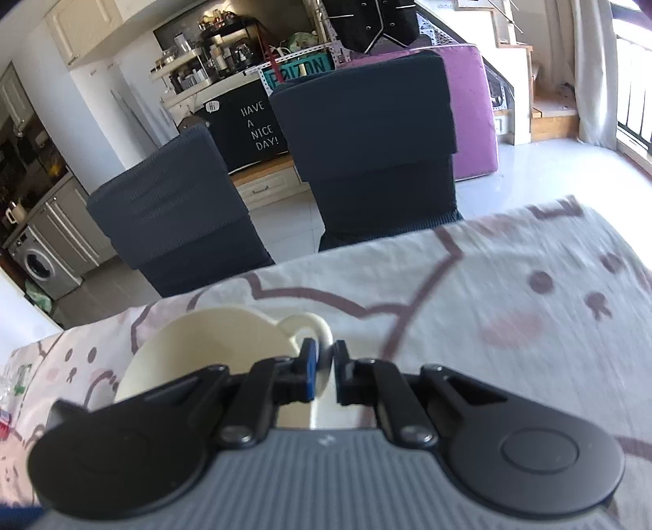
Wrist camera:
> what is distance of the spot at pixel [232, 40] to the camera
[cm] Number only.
131.1
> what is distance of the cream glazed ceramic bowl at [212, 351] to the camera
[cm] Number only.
18.6
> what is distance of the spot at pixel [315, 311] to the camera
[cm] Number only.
26.1
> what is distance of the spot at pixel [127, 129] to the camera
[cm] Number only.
157.9
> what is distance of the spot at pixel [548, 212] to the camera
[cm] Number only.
24.6
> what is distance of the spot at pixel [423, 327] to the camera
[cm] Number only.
21.9
